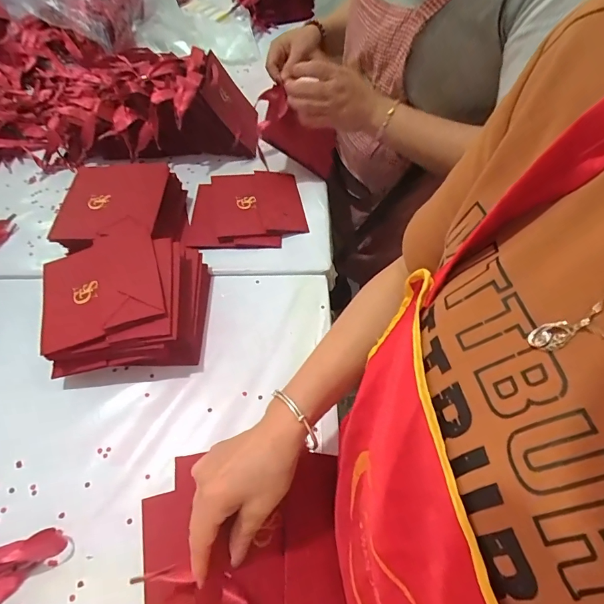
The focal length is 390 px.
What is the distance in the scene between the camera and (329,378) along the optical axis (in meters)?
0.331

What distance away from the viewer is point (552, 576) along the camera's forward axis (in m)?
0.124

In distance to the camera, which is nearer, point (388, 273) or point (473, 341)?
point (473, 341)

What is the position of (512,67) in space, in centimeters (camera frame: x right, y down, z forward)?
(25.8, -28.6, 48.1)

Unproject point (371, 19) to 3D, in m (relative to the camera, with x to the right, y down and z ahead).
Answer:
(0.096, -0.393, 0.548)

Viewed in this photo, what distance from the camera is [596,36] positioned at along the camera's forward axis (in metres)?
0.176

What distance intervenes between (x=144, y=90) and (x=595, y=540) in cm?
74.7

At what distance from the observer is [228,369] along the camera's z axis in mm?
483

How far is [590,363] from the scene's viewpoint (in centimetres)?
13.9

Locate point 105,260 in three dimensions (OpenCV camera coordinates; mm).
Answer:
(-243, -51, 487)

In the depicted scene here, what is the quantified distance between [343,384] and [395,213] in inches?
17.70

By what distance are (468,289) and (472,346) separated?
0.089 ft

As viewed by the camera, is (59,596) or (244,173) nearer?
(59,596)

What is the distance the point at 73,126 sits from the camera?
0.642 m

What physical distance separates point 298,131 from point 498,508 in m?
0.609

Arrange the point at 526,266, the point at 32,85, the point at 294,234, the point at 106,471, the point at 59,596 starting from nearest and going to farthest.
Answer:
the point at 526,266 → the point at 59,596 → the point at 106,471 → the point at 294,234 → the point at 32,85

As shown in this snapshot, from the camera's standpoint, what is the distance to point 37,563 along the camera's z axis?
1.205ft

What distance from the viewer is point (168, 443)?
16.89 inches

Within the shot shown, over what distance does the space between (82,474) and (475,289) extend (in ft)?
1.415

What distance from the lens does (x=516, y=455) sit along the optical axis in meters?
0.144

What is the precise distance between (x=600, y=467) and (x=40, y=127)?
886 millimetres

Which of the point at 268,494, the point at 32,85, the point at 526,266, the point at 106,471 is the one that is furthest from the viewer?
the point at 32,85

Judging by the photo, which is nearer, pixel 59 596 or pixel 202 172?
pixel 59 596
